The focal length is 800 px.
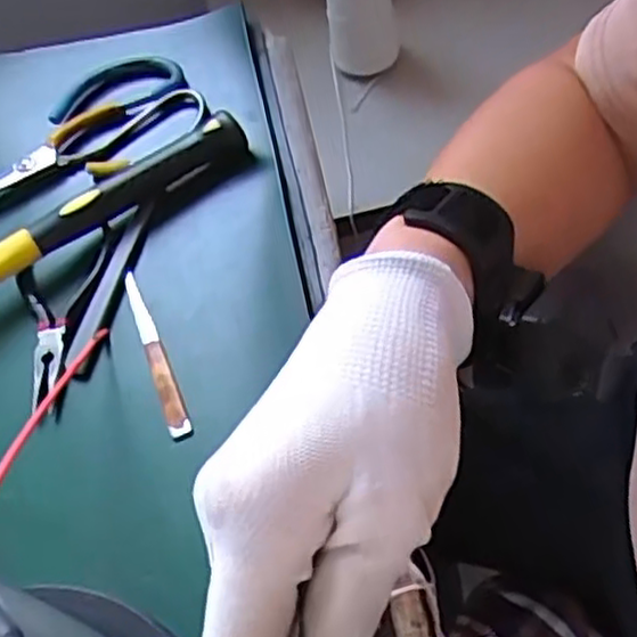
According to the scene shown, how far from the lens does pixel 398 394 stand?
0.701 feet

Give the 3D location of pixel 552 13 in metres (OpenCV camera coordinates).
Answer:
(0.278, -0.364, 0.915)

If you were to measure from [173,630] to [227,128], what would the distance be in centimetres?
29.0

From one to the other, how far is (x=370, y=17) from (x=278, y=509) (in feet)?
2.137

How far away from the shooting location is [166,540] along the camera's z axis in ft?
1.298

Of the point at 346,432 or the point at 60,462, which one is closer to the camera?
the point at 346,432

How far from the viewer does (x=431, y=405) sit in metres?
0.215

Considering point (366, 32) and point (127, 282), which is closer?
point (127, 282)

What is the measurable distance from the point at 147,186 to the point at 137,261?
0.049 metres

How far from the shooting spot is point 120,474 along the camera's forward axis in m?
0.411

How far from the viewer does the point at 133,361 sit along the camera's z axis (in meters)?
0.445

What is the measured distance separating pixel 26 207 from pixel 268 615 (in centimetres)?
40.8

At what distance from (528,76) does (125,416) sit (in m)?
0.266

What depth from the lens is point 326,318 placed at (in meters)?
0.254

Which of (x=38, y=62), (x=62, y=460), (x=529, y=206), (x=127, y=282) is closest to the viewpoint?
(x=529, y=206)

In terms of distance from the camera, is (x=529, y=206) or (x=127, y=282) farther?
(x=127, y=282)

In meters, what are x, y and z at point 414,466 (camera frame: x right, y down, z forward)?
(0.025, 0.039, 0.210)

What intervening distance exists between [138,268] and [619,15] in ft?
0.980

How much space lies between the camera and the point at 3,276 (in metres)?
0.474

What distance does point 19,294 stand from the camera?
19.19 inches

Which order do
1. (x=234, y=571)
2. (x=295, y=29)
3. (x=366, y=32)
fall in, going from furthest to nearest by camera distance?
(x=295, y=29), (x=366, y=32), (x=234, y=571)

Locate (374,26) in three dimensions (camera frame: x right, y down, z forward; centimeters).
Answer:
(5.4, -28.6, 76.3)

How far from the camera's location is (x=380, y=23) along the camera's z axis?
2.520 feet
